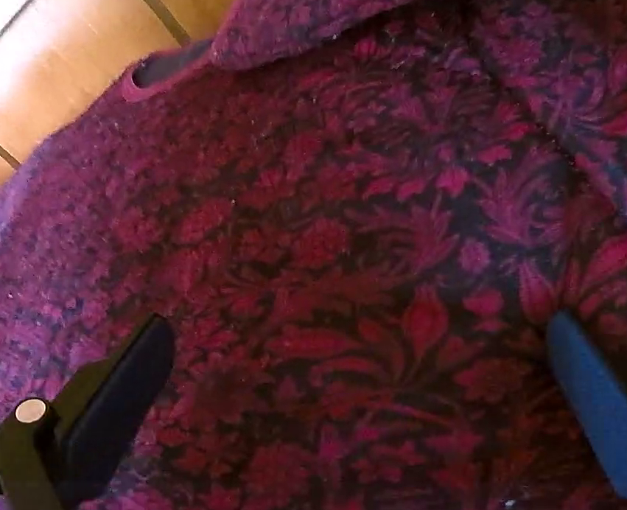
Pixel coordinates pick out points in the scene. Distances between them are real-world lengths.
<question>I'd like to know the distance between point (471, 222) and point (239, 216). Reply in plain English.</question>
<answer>I'd say 8.5cm.</answer>
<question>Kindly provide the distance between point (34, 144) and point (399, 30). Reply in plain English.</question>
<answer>Estimated: 57.4cm.</answer>
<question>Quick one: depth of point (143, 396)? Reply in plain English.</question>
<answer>The camera is 10.0cm from point (143, 396).</answer>
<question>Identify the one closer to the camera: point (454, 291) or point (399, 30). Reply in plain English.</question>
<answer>The closer one is point (454, 291).</answer>
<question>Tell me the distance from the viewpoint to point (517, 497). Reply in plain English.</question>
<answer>It's about 8.1cm away.</answer>
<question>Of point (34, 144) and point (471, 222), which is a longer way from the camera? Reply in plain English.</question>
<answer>Point (34, 144), I'd say.</answer>
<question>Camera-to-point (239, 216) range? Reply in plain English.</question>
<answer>The camera is 16.6cm from point (239, 216).</answer>
